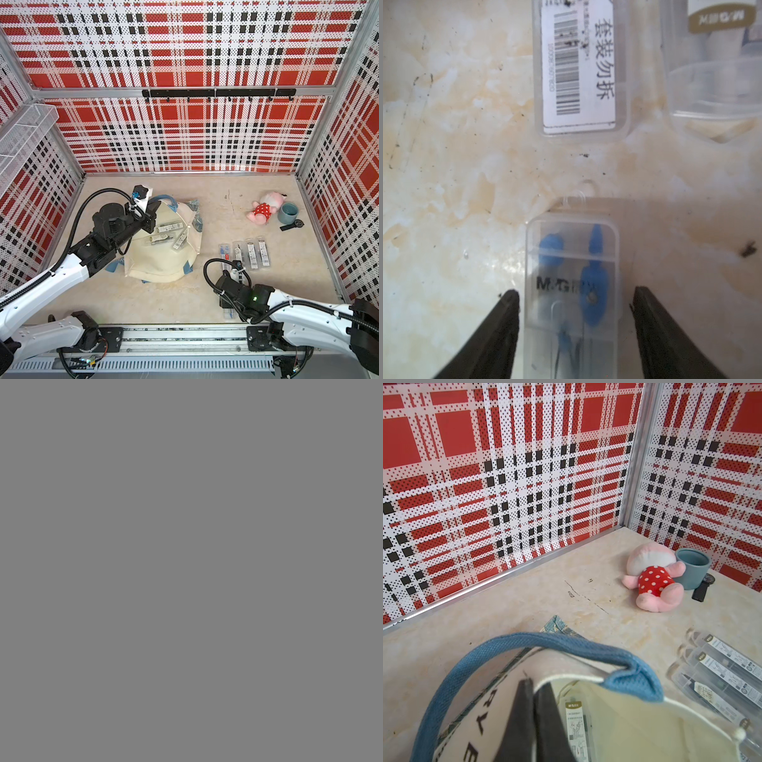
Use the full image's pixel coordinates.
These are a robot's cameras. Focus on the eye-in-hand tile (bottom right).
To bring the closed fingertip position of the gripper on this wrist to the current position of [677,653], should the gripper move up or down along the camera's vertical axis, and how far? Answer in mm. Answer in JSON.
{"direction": "down", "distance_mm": 98}

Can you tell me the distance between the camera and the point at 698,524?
0.723m

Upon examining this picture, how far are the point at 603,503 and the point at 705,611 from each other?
0.437m

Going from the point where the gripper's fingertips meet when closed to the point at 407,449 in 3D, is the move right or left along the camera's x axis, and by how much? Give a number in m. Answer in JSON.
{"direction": "left", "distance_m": 0.288}

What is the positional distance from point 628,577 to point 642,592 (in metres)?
0.060

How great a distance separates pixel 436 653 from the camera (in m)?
0.407

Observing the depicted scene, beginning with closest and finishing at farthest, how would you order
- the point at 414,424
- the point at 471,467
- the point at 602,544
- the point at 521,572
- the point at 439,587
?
the point at 414,424
the point at 471,467
the point at 439,587
the point at 521,572
the point at 602,544

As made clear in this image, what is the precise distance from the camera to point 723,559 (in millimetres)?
711

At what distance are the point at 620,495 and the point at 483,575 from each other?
0.563m

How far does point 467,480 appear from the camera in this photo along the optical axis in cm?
44.6

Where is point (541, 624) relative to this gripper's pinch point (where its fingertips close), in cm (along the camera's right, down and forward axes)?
(-5.5, 6.3, 39.2)

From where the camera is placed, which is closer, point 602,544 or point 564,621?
point 564,621

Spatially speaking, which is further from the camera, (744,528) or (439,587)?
(744,528)

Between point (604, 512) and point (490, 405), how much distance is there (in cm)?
51.4

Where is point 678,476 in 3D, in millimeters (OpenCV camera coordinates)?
(308, -270, 709)

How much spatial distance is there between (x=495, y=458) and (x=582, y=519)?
37.2 centimetres

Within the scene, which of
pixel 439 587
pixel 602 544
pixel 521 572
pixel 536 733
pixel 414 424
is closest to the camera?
pixel 536 733

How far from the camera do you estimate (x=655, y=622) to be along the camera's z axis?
51.8cm

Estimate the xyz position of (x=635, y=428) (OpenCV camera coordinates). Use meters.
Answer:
(0.187, -0.418, 0.703)

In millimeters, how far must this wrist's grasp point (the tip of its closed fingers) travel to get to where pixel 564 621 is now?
406

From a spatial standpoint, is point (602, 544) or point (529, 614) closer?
point (529, 614)

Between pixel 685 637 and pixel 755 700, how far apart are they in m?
0.127

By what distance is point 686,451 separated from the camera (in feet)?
2.190

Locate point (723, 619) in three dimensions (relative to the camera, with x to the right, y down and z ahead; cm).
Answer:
(32.5, 9.7, 54.6)

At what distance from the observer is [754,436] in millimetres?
563

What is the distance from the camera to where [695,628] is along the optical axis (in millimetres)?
518

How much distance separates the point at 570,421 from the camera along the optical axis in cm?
54.6
